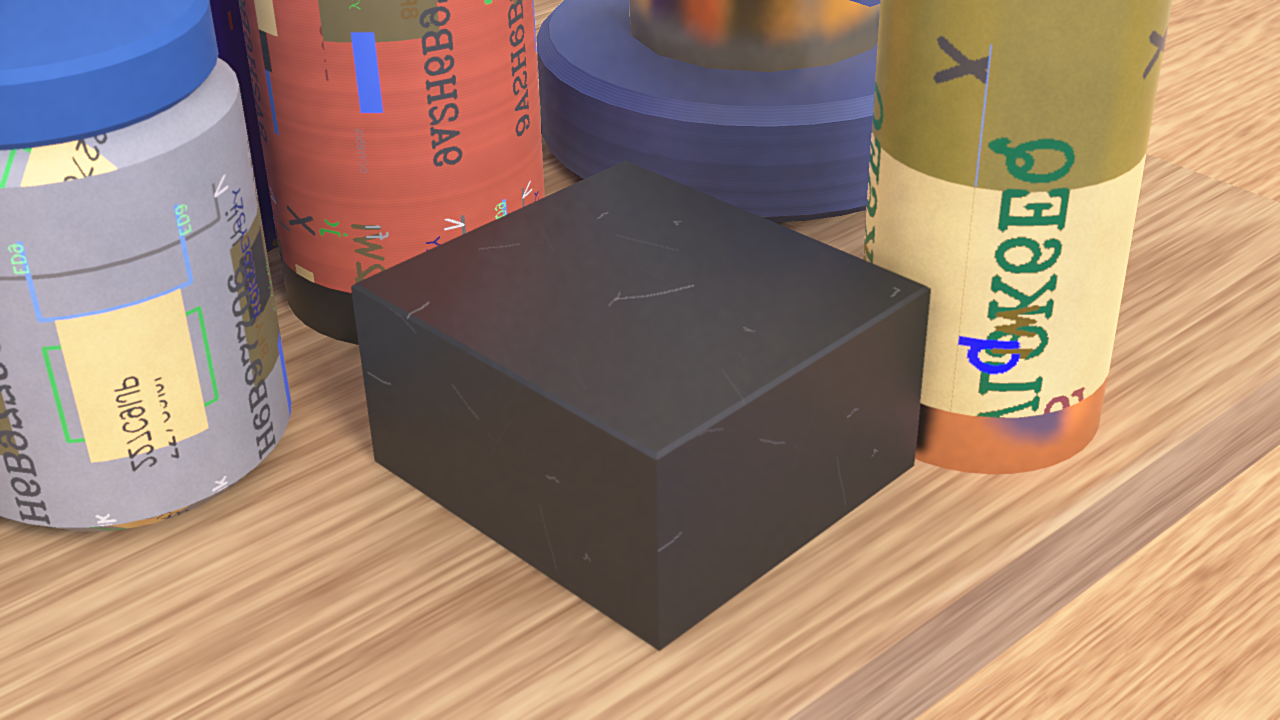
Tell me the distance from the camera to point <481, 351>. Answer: roughly 30.0 cm
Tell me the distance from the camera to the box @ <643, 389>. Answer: roughly 28.8 cm
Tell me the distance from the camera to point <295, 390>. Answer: roughly 37.3 cm
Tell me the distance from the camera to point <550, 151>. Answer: roughly 47.2 cm
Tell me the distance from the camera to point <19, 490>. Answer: roughly 31.8 cm
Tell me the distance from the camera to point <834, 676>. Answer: roughly 29.2 cm
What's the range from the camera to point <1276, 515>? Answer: roughly 140.8 cm
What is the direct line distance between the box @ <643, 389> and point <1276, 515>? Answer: roughly 126.3 cm
